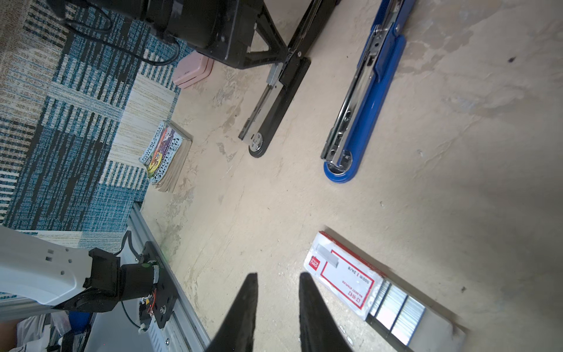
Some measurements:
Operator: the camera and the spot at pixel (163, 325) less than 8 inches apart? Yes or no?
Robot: no
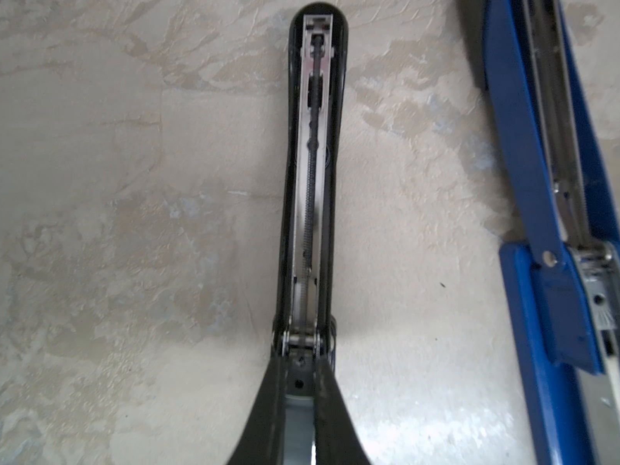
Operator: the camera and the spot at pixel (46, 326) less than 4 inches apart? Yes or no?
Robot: no
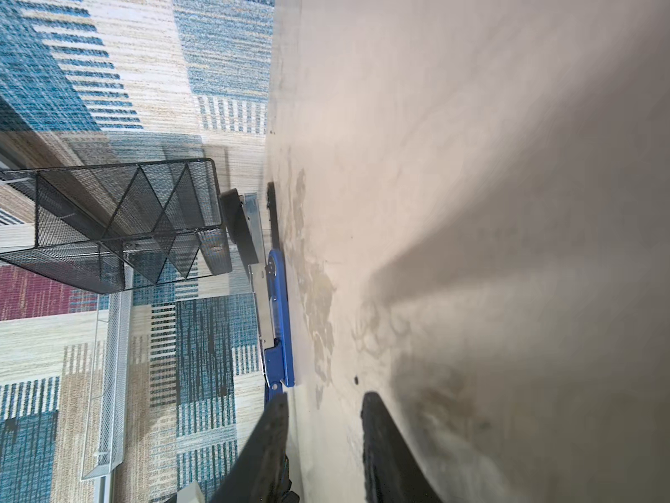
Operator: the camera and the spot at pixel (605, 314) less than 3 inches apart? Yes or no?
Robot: yes
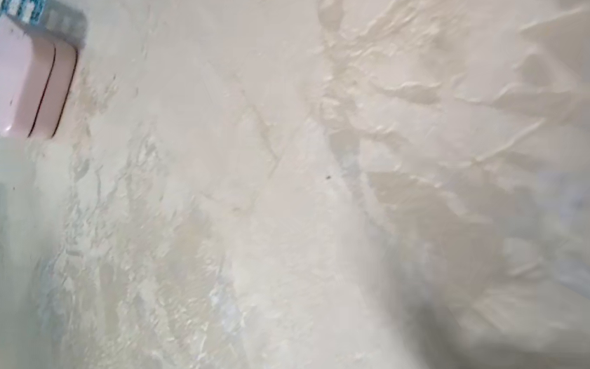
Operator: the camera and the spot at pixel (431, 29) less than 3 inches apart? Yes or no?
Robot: no
